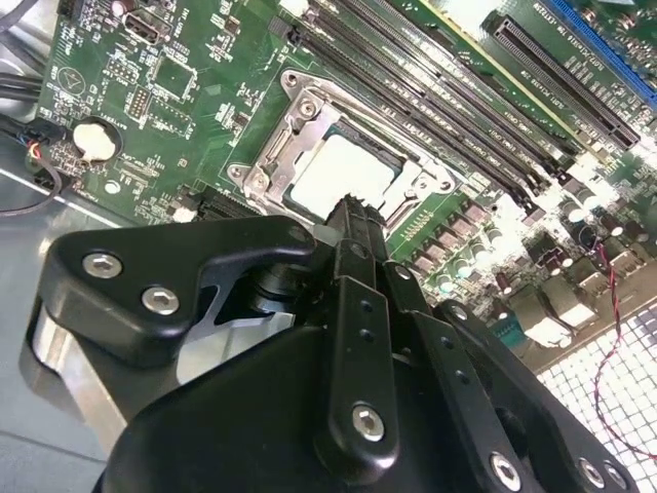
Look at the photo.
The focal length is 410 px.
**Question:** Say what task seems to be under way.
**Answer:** A black robotic hand seems to be working at the processor socket of a computer motherboard.

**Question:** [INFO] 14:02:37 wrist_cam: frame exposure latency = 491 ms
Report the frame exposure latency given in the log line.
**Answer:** The frame exposure latency is 491 ms.

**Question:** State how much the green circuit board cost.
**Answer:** I can't tell what the circuit board cost from the photo.

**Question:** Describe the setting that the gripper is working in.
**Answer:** The gripper is above a green circuit board full of electronic components, with a grey metal surface at the left.

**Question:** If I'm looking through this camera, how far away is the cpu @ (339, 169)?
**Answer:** In camera coordinates, the cpu @ (339, 169) has a depth of 20.2cm.

